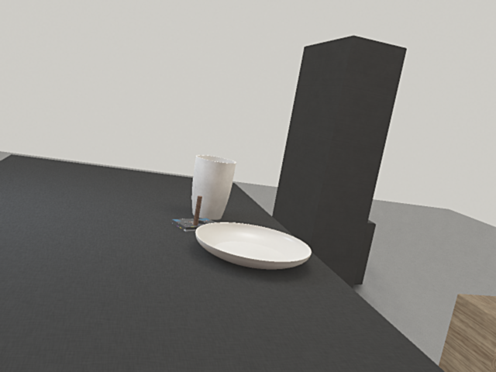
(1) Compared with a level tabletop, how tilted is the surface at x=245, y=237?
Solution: 25 degrees
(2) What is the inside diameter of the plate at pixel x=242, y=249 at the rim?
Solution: 21.7cm
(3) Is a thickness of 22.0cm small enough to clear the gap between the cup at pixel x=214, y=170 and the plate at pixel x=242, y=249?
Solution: no
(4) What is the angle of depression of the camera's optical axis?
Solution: 10 degrees
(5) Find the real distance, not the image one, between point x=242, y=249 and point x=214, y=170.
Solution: 22.7cm
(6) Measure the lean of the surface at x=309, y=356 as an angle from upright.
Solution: 90 degrees
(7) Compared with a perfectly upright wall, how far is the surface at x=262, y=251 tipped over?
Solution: 90 degrees
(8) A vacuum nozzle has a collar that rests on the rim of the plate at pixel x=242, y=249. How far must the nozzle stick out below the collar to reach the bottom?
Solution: 2.8cm
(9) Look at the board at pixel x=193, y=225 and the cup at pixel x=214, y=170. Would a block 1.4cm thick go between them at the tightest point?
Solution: yes
